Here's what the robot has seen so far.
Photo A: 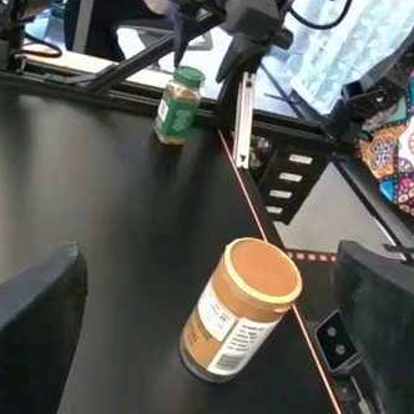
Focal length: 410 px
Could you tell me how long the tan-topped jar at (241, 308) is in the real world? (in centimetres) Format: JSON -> {"result_cm": 12.3}
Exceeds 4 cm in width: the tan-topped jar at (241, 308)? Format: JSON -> {"result": true}
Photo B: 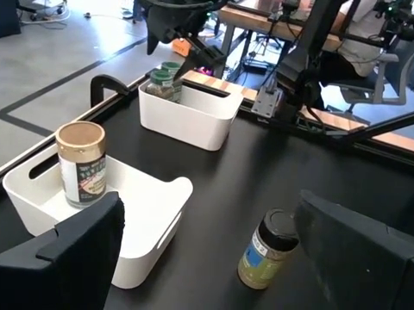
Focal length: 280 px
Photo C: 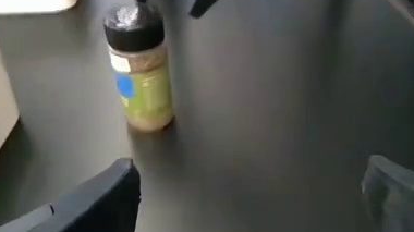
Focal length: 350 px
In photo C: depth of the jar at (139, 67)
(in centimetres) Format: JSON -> {"result_cm": 26.9}
